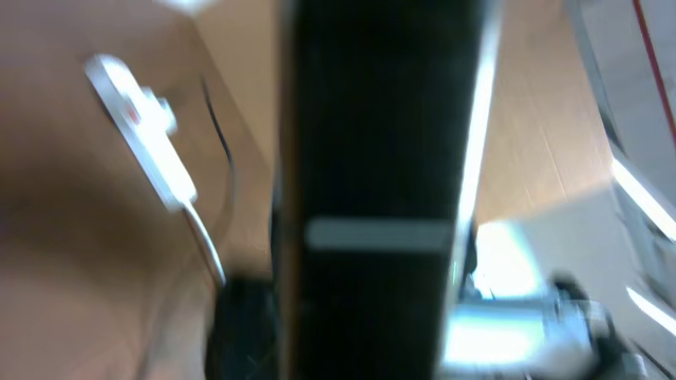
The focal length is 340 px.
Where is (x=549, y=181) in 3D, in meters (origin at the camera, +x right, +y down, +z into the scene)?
(0.502, -0.021, 0.815)

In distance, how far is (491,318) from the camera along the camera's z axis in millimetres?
268

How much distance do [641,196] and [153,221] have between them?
2901mm

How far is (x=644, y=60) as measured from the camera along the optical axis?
7.813 ft

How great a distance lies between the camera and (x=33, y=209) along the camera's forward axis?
1.066ft

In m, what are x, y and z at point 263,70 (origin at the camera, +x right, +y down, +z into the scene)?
(-0.191, -0.300, 0.855)

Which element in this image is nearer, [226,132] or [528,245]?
[226,132]

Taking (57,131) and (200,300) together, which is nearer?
(57,131)

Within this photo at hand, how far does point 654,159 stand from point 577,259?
99.6 cm

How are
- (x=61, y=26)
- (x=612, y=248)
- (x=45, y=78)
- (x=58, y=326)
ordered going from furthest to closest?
1. (x=612, y=248)
2. (x=61, y=26)
3. (x=45, y=78)
4. (x=58, y=326)

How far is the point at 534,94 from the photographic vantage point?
0.771 m

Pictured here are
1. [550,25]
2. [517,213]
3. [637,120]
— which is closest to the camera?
[550,25]

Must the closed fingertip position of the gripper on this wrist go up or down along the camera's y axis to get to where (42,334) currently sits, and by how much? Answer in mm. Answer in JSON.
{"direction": "down", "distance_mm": 91}

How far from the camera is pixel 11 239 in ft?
0.981

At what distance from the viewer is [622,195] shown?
2.758 meters

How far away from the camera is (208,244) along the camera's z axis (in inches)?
21.60

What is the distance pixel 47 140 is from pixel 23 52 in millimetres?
112

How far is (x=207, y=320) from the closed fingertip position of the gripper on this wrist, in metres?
0.457

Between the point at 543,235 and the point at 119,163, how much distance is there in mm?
3358

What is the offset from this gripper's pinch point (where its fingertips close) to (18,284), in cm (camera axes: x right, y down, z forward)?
(-27.4, 4.7, 19.5)

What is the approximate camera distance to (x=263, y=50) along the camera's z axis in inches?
33.14

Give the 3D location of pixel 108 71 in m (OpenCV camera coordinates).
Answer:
(-0.309, -0.158, 0.452)

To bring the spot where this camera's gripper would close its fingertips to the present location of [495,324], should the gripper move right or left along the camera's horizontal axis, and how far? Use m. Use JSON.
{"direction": "right", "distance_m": 0.123}

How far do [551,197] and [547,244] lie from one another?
2633mm

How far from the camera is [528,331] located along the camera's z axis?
10.42 inches

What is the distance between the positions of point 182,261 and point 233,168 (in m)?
0.300
